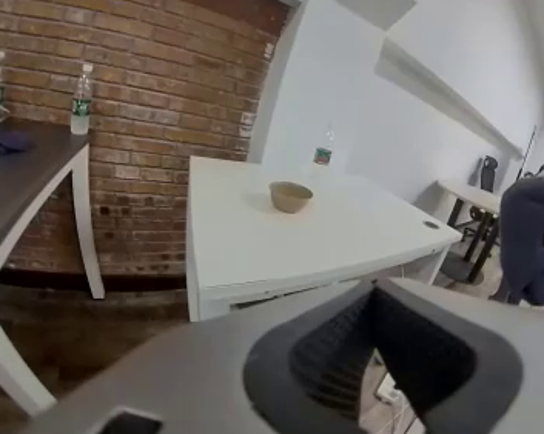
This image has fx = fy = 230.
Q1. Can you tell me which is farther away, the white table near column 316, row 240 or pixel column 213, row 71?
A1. pixel column 213, row 71

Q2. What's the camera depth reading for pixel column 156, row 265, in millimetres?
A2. 1172

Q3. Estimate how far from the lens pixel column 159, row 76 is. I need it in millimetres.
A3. 787

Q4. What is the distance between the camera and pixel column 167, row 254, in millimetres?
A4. 1170

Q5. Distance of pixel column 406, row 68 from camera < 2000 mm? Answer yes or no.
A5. yes

